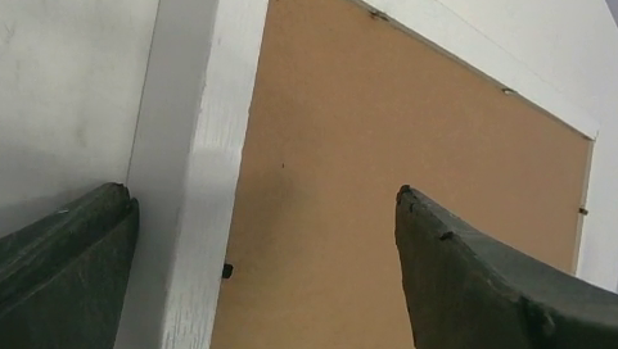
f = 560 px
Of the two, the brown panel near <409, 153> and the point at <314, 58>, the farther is the brown panel near <409, 153>.
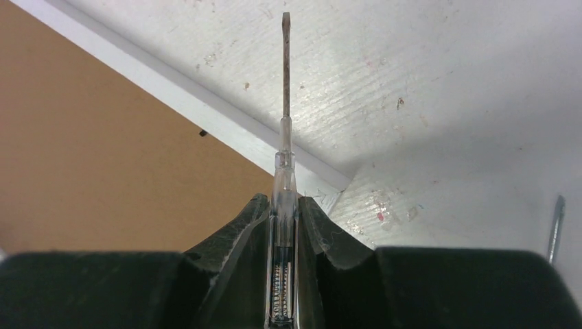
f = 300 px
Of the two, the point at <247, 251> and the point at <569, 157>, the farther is the point at <569, 157>.
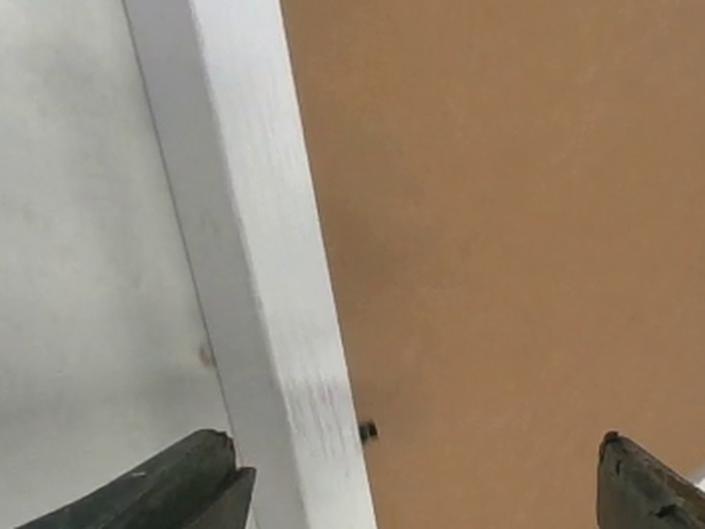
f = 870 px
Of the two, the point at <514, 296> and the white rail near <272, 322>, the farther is the point at <514, 296>.
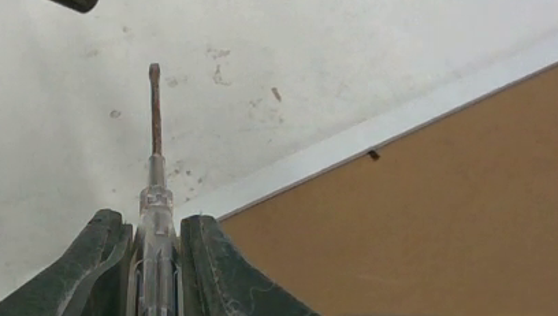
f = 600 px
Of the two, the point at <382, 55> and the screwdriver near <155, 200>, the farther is the point at <382, 55>.
